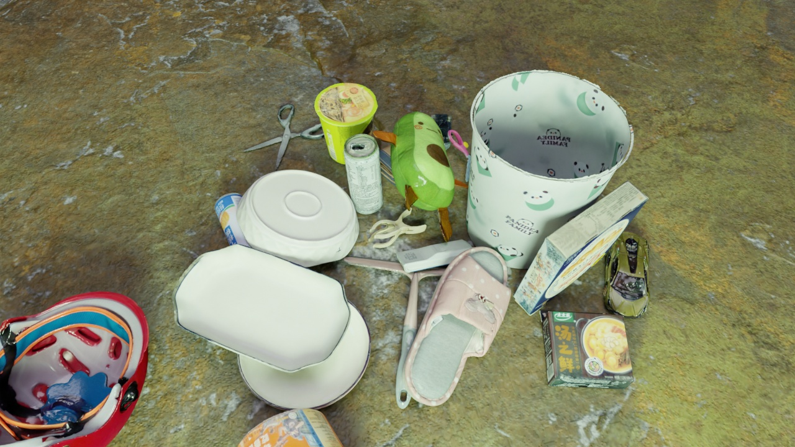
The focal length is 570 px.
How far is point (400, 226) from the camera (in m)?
0.962
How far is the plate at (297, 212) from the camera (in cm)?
95.2
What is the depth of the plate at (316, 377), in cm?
83.6
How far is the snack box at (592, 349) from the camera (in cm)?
84.9
